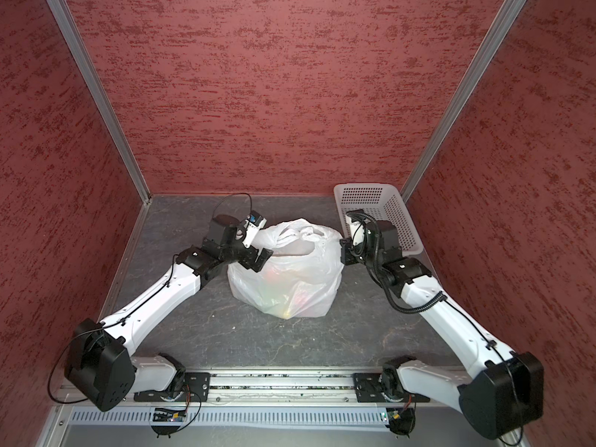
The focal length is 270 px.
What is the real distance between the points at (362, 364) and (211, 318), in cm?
48.4
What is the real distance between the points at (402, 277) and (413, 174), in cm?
76.6
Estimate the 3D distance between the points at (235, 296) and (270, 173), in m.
0.550
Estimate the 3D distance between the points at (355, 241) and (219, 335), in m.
0.508
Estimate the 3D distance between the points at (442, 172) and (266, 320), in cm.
85.6
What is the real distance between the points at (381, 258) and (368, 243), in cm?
5.0
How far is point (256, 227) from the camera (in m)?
0.699
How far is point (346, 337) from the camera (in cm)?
84.8
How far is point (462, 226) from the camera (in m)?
0.920
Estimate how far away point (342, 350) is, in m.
0.824
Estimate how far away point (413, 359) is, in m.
0.668
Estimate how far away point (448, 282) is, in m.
0.989
